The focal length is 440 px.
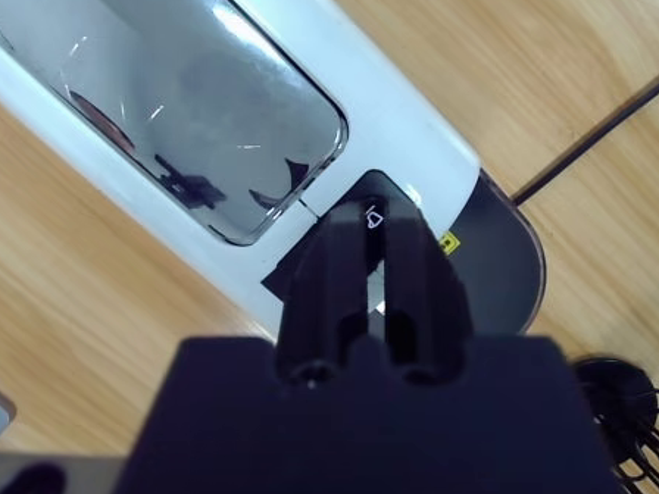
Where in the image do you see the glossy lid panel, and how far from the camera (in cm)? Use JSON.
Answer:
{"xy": [180, 97], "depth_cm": 12.0}

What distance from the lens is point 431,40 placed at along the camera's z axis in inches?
12.36

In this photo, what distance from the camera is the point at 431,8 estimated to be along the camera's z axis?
309mm

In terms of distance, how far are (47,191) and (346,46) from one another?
0.312 meters

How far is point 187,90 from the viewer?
12.0 cm

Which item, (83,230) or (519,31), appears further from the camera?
(83,230)

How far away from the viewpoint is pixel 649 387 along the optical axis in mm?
360

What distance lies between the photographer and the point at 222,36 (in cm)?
11.7

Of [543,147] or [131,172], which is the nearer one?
[131,172]

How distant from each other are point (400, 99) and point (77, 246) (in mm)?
318

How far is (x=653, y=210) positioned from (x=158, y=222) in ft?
1.229

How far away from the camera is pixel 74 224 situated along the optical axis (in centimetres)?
35.2

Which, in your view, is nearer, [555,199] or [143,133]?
[143,133]

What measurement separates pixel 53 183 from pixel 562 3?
0.404m

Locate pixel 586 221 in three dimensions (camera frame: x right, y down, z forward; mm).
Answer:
(209, -21, 339)

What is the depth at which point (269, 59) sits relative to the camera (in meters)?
0.119

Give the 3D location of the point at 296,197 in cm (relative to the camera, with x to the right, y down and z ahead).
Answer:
(-0.9, -1.4, 12.3)

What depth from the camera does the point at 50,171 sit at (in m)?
0.344
